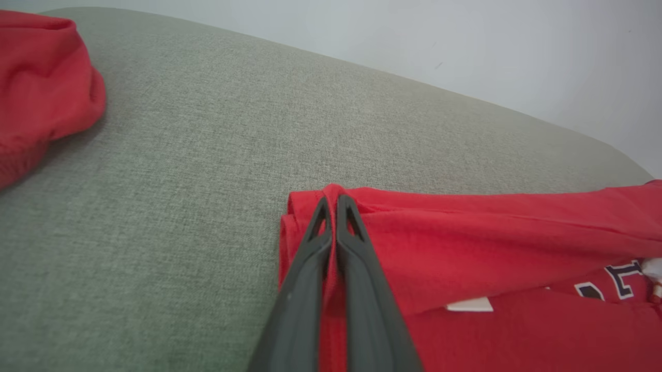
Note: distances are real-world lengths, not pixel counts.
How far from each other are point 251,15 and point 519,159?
485mm

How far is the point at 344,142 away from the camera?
190 millimetres

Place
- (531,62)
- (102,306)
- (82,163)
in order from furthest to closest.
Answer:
(531,62)
(82,163)
(102,306)

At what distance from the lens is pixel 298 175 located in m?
0.16

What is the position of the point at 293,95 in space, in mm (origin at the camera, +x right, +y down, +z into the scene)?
(-30, -72, 217)

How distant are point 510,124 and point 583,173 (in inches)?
3.94

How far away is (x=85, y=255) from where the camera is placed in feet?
0.34

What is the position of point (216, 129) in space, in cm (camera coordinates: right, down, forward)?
(-7.2, -3.2, 16.4)

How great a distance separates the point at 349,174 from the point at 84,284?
141 mm

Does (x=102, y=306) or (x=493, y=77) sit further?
(x=493, y=77)

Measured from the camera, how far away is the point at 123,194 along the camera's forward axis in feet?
0.40

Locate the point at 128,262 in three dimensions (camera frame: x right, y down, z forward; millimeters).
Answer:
(-85, 36, 105)

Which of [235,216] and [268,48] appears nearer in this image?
[235,216]

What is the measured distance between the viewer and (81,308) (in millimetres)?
92

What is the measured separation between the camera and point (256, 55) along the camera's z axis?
261 mm

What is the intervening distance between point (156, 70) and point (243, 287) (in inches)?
7.31

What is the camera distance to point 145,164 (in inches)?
5.31

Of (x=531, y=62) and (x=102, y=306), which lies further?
(x=531, y=62)

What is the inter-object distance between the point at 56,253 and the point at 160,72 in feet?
0.49

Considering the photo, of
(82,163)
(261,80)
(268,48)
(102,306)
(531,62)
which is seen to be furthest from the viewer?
(531,62)

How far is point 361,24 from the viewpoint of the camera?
1.566 feet

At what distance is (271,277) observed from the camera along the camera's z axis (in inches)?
4.60

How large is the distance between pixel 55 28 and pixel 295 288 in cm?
21.8
